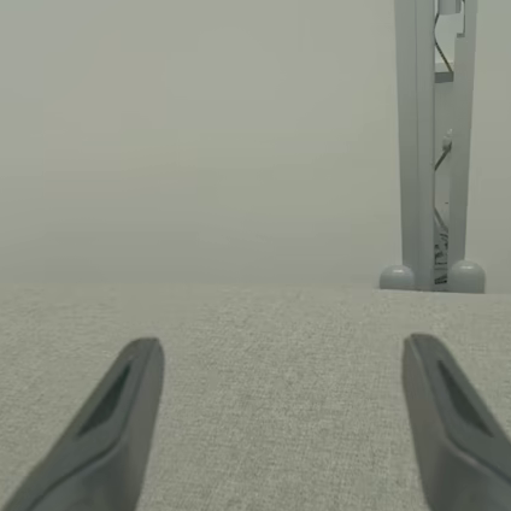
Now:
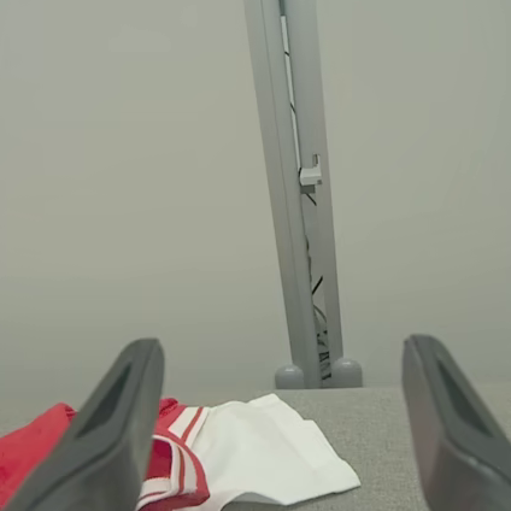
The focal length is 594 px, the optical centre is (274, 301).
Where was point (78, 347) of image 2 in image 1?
[161, 232]
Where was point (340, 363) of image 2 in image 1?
[459, 266]
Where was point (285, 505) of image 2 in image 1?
hidden
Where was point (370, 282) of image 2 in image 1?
[510, 170]
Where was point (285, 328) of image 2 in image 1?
[397, 222]
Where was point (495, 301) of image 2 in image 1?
out of view
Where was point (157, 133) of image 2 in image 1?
out of view
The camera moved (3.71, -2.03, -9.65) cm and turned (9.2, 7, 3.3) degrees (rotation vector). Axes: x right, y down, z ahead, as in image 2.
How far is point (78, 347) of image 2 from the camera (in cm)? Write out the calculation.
In image 1: (161, 232)
Lens distortion: small
Corrected for the turn = (161, 232) rotated by (-9.2, -7, -3.3) degrees = (83, 336)
Disparity in y = 336 - 347 = -11 px
Pixels from centre = 336 - 301 = 35 px
Depth = (focal length * move down - pixels from centre * move ahead) / disparity = (594 * (-2.03) - 35 * (-9.65)) / (-11) = (-1205.82 - (-337.75)) / (-11) = -868.07 / (-11) = 78.9 cm
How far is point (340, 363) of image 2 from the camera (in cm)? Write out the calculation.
In image 1: (459, 266)
Lens distortion: small
Corrected for the turn = (459, 266) rotated by (-9.2, -7, -3.3) degrees = (383, 353)
Disparity in x = 383 - 340 = 43 px
Pixels from centre = 383 - 274 = 109 px
Depth = (focal length * move right - pixels from centre * move ahead) / disparity = (594 * 3.71 - 109 * (-9.65)) / 43 = (2203.74 - (-1051.85)) / 43 = 3255.59 / 43 = 75.7 cm
